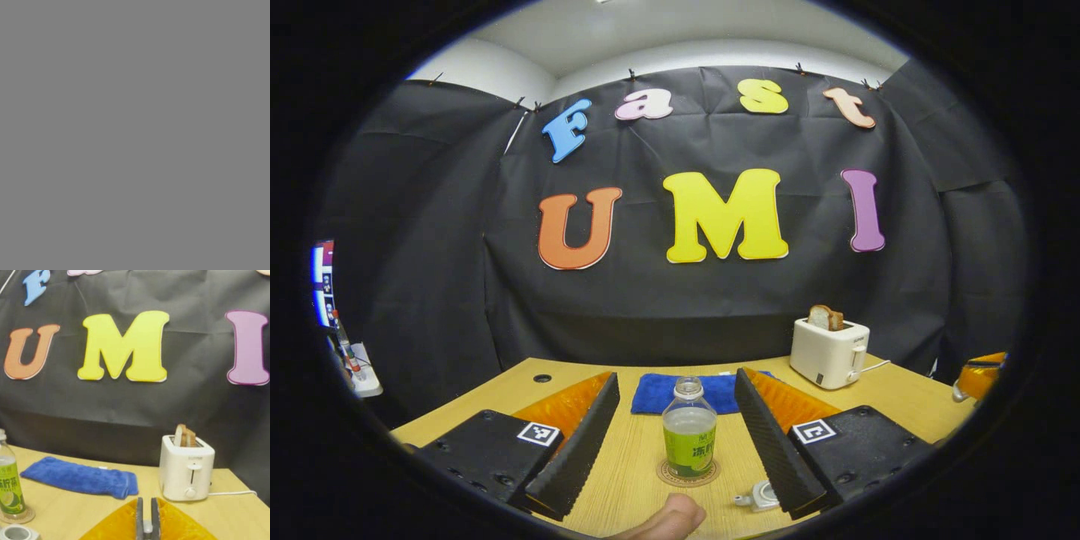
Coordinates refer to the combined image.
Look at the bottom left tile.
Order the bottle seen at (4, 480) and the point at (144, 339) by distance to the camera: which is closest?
The bottle seen at (4, 480).
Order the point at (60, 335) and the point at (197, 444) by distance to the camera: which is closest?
The point at (197, 444).
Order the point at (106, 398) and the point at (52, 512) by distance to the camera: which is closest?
The point at (52, 512).
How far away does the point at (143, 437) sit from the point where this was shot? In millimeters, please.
701 millimeters.
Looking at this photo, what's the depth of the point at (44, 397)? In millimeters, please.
802 millimeters.
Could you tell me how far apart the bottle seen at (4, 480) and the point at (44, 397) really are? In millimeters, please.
545 millimeters.
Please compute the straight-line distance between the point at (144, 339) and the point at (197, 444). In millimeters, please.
425 millimeters.
